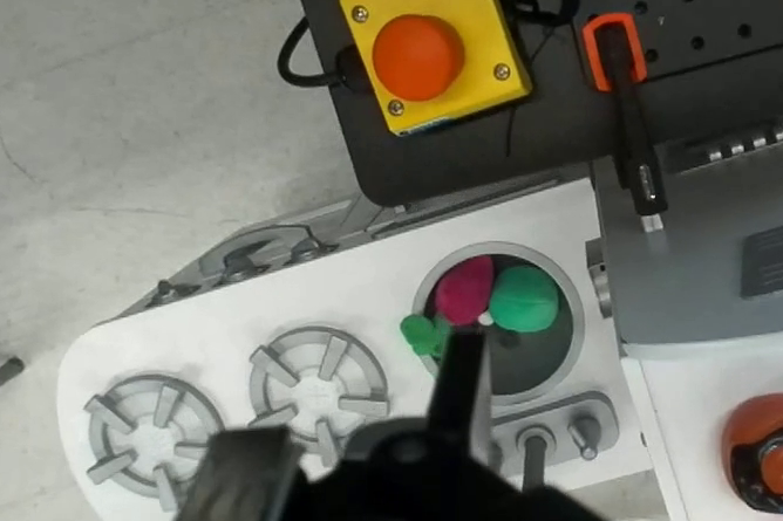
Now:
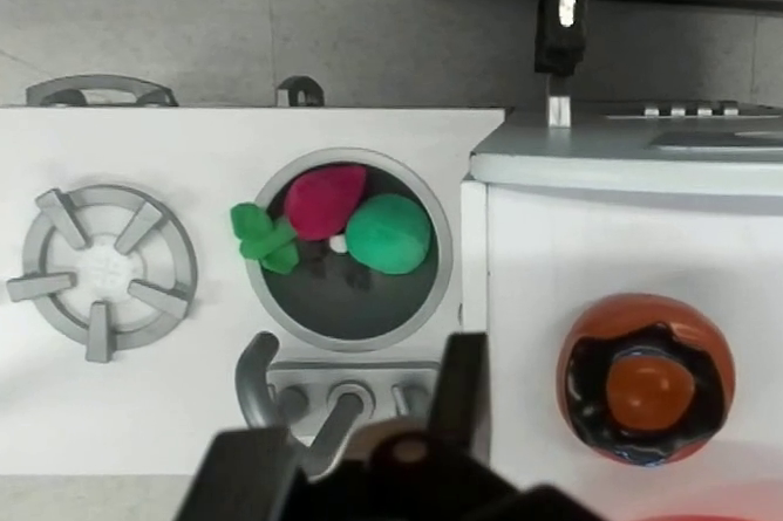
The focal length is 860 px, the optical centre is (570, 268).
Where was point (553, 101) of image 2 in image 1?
[646, 218]
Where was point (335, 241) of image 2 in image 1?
[483, 317]
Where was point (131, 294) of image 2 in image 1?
[341, 408]
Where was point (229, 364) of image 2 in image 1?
hidden
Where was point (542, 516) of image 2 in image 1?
on the gripper
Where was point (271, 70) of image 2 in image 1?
hidden
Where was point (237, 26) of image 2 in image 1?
[322, 128]
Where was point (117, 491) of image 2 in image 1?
out of view
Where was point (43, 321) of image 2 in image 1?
hidden
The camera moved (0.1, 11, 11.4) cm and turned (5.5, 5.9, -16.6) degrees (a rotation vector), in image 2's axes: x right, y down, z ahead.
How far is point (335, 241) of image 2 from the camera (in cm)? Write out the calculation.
In image 1: (483, 317)
Lens distortion: small
With the camera's turn undone = (483, 317) rotated by (-5.5, -5.9, 16.6) degrees = (369, 360)
Shift in y = 360 - 241 = 119 px
Pixels from centre = 360 - 268 = 92 px
Depth = (focal length × move down - pixels from centre × move ahead) / shift = (860 × 11 - 92 × 11.4) / 119 = (9460 - 1048.8) / 119 = 8411.2 / 119 = 70.7 cm
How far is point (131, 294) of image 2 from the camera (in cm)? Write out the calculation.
In image 1: (341, 408)
Lens distortion: small
With the camera's turn undone = (341, 408) rotated by (-5.5, -5.9, 16.6) degrees = (195, 411)
Shift in y = 411 - 294 = 117 px
Pixels from centre = 411 - 268 = 143 px
Depth = (focal length × move down - pixels from centre × move ahead) / shift = (860 × 11 - 143 × 11.4) / 117 = (9460 - 1630.2) / 117 = 7829.8 / 117 = 66.9 cm
